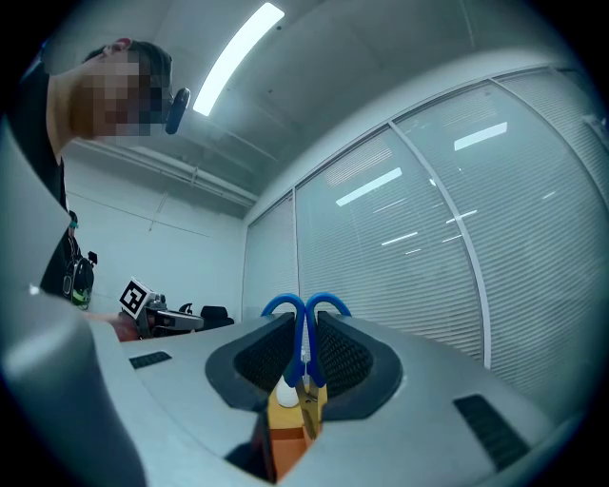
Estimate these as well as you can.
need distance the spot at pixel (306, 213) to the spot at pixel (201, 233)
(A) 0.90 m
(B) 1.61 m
(B) 1.61 m
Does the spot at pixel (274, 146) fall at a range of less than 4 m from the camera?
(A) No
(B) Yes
(B) Yes
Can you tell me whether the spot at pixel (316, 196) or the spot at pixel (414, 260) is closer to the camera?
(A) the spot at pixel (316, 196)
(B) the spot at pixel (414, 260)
(B) the spot at pixel (414, 260)
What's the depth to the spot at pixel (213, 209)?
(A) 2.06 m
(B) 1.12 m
(A) 2.06 m
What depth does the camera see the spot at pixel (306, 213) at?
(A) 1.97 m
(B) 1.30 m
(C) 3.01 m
(B) 1.30 m
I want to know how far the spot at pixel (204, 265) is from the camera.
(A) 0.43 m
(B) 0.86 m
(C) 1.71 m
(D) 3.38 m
(C) 1.71 m
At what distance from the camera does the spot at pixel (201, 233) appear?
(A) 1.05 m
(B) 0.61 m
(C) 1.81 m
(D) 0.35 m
(C) 1.81 m
